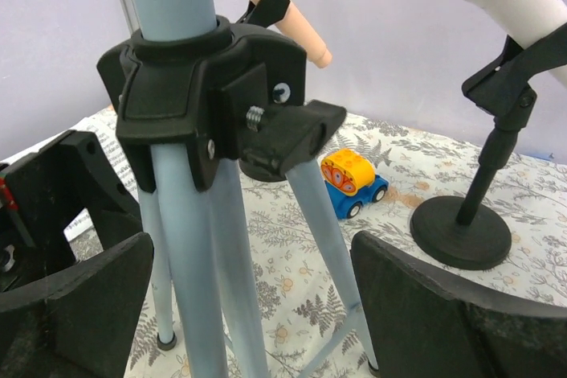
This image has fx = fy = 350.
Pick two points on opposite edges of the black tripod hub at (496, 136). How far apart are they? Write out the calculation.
Physical size ≈ 23.1 cm
Edge pixels: (449, 264), (531, 46)
Size in the image = √((531 - 449)² + (264 - 46)²) = 233 px
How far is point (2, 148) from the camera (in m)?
0.653
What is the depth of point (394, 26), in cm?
52.1
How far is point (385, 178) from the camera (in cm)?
51.0
